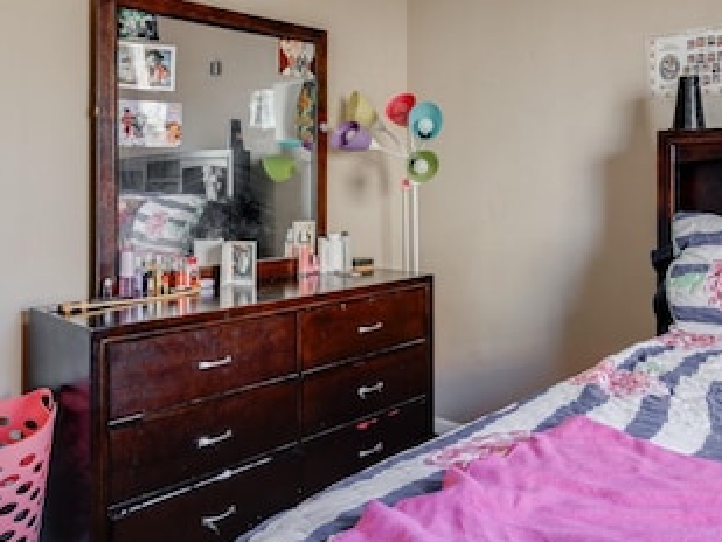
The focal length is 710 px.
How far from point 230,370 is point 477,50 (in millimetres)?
1906

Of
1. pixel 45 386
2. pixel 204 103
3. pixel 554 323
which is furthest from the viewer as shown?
pixel 554 323

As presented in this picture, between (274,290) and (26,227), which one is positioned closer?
(26,227)

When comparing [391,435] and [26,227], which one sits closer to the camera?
[26,227]

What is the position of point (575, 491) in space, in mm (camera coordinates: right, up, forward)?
(321, -326, 1121)

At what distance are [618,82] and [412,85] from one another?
1035 millimetres

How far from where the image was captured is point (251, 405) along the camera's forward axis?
224 centimetres

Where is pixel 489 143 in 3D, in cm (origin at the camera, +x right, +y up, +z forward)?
(58, 59, 319)

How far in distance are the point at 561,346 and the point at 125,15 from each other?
2.14m

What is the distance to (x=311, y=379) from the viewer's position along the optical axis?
2.43m

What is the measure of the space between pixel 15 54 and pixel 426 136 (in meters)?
1.68

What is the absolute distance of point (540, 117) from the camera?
3.00 metres

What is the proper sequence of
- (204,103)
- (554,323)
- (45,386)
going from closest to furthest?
(45,386), (204,103), (554,323)

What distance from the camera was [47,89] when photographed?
7.00 ft

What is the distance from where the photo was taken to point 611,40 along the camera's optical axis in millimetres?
2778

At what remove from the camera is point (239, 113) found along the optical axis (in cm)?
266

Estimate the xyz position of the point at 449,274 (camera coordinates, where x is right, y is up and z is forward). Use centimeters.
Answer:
(42, 0, 342)

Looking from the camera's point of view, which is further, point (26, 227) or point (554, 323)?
point (554, 323)

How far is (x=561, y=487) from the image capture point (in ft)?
3.71

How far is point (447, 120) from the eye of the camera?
131 inches

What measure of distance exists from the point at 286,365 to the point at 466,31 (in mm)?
1827

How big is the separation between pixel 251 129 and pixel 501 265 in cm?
128

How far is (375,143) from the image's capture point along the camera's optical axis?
3233 millimetres
